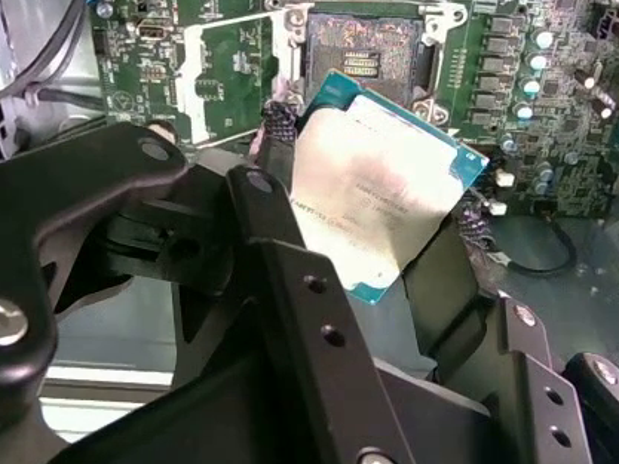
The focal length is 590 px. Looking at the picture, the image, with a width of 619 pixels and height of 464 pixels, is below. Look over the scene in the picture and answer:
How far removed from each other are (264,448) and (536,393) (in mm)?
46

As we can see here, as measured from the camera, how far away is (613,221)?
12.61 inches

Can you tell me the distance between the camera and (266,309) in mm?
83

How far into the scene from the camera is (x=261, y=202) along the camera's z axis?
0.105m

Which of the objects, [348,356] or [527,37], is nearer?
[348,356]

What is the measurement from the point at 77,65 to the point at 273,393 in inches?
12.31

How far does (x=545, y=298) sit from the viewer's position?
12.12 inches

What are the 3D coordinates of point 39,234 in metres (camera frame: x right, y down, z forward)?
(-0.035, 0.000, 0.077)

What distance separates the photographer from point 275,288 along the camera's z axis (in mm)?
83

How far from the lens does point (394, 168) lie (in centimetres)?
13.8

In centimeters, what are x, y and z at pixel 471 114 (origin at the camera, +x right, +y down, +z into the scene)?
(9.1, -6.6, 32.8)

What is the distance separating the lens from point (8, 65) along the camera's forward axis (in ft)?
0.811

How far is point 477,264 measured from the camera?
13.0 cm

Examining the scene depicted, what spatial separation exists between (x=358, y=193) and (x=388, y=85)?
193 millimetres

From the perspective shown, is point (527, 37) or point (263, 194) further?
point (527, 37)

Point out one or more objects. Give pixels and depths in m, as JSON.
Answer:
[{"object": "cpu cover", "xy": [217, 79], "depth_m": 0.323}]

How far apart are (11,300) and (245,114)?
0.278 m

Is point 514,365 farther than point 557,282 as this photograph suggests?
No
